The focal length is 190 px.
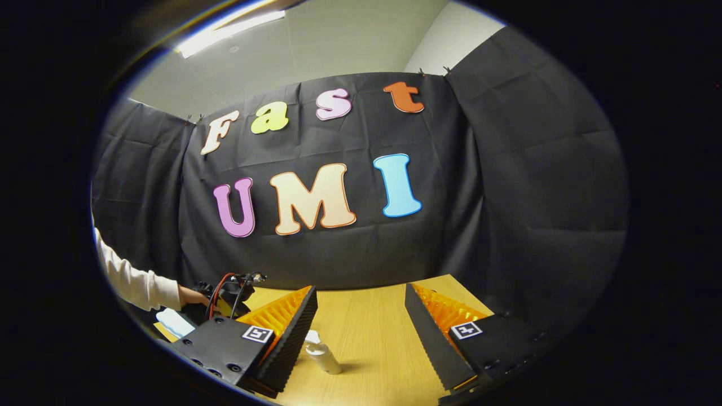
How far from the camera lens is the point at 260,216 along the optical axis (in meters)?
0.786

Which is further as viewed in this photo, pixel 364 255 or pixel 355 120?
pixel 355 120

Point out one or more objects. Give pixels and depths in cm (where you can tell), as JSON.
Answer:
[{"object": "suitcase", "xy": [174, 322]}, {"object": "table", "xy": [372, 327], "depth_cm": 47.1}, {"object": "small white bottle", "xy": [322, 352]}, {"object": "white sleeve", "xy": [132, 282]}]

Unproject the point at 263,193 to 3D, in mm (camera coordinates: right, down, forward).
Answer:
(-485, -85, 798)

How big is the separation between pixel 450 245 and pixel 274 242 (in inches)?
34.23

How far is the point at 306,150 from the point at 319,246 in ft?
1.772

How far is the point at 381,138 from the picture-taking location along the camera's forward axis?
2.825ft

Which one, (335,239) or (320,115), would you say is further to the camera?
(320,115)

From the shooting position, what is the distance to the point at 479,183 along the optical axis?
832 millimetres

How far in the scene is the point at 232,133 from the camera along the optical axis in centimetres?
85.4

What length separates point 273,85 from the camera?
0.986 m

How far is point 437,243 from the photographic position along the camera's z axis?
80.1 centimetres

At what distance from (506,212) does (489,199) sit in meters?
0.135

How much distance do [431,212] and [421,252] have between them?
21.6 cm

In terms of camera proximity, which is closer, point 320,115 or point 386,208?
point 386,208

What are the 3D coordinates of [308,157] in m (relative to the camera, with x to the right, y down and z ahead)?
(-0.261, -0.286, 0.841)

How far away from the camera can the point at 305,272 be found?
2.609 feet

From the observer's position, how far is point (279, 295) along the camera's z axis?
2.430 feet
